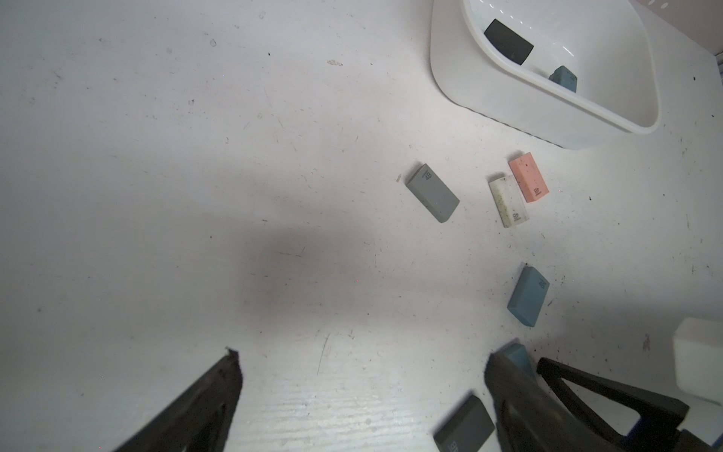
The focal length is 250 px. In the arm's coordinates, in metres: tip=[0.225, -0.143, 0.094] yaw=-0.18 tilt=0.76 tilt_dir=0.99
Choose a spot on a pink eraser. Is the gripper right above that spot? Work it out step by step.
Pink eraser: at (523, 167)
Where the gripper would land: (316, 326)
Offset right in the picture: about 0.202 m
Offset up in the picture: about 0.132 m
Picture right, in the arm's axes = (cos(yaw), sin(yaw)) = (cos(-0.18), sin(-0.18)) = (0.984, -0.179)
Picture up, in the arm's axes = (-sin(yaw), cos(yaw)) = (0.179, 0.984)
Move = offset right * picture right + offset up * picture up = 0.202 * (0.984, -0.179) + 0.132 * (0.179, 0.984) = (0.222, 0.094) m
Goal = tip + move = (0.225, -0.143) + (0.222, 0.094) = (0.447, -0.049) m
Length of the move = sqrt(0.222^2 + 0.094^2) = 0.241 m
Lined up (within 0.02 m)? 0.241 >= 0.02, so no
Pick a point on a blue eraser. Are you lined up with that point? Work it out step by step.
Blue eraser: at (531, 290)
Where the gripper would land: (316, 326)
Offset right in the picture: about 0.191 m
Offset up in the picture: about 0.019 m
Picture right, in the arm's axes = (cos(yaw), sin(yaw)) = (cos(-0.18), sin(-0.18)) = (0.984, -0.179)
Picture up, in the arm's axes = (-sin(yaw), cos(yaw)) = (0.179, 0.984)
Move = offset right * picture right + offset up * picture up = 0.191 * (0.984, -0.179) + 0.019 * (0.179, 0.984) = (0.191, -0.015) m
Goal = tip + move = (0.225, -0.143) + (0.191, -0.015) = (0.416, -0.158) m
Length of the move = sqrt(0.191^2 + (-0.015)^2) = 0.192 m
Lined up (within 0.02 m)? 0.192 >= 0.02, so no
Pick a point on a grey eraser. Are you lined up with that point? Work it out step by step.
Grey eraser: at (427, 187)
Where the gripper would land: (316, 326)
Offset right in the picture: about 0.088 m
Offset up in the picture: about 0.100 m
Picture right, in the arm's axes = (cos(yaw), sin(yaw)) = (cos(-0.18), sin(-0.18)) = (0.984, -0.179)
Picture up, in the arm's axes = (-sin(yaw), cos(yaw)) = (0.179, 0.984)
Move = offset right * picture right + offset up * picture up = 0.088 * (0.984, -0.179) + 0.100 * (0.179, 0.984) = (0.104, 0.083) m
Goal = tip + move = (0.225, -0.143) + (0.104, 0.083) = (0.329, -0.060) m
Length of the move = sqrt(0.104^2 + 0.083^2) = 0.133 m
Lined up (within 0.02 m)? 0.133 >= 0.02, so no
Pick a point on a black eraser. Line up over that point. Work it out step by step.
Black eraser: at (468, 429)
Where the gripper would land: (316, 326)
Offset right in the picture: about 0.112 m
Offset up in the picture: about -0.071 m
Picture right, in the arm's axes = (cos(yaw), sin(yaw)) = (cos(-0.18), sin(-0.18)) = (0.984, -0.179)
Picture up, in the arm's axes = (-sin(yaw), cos(yaw)) = (0.179, 0.984)
Move = offset right * picture right + offset up * picture up = 0.112 * (0.984, -0.179) + (-0.071) * (0.179, 0.984) = (0.097, -0.090) m
Goal = tip + move = (0.225, -0.143) + (0.097, -0.090) = (0.322, -0.233) m
Length of the move = sqrt(0.097^2 + (-0.090)^2) = 0.132 m
Lined up already (within 0.02 m)? 0.132 >= 0.02, so no
